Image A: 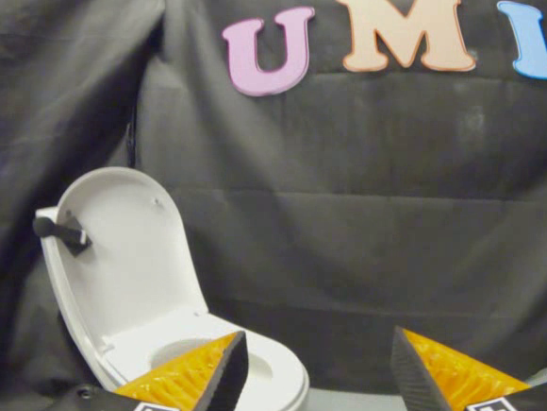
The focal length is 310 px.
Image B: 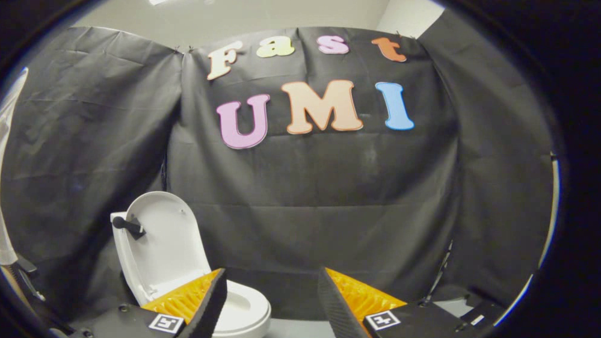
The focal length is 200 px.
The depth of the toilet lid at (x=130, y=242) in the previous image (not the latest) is 65.5 cm.
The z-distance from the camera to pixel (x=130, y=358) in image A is 50.0 cm.
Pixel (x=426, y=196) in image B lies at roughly 77.2 cm from the camera.
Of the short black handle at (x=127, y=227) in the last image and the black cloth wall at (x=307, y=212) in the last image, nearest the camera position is the short black handle.
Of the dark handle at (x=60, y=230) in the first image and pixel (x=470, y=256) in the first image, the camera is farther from pixel (x=470, y=256) in the first image.
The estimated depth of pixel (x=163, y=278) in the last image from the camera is 50.1 cm.
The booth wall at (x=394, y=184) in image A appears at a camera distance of 71.2 cm.
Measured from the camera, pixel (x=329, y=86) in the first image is 73.2 cm away.
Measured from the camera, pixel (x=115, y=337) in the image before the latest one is 56.3 cm away.
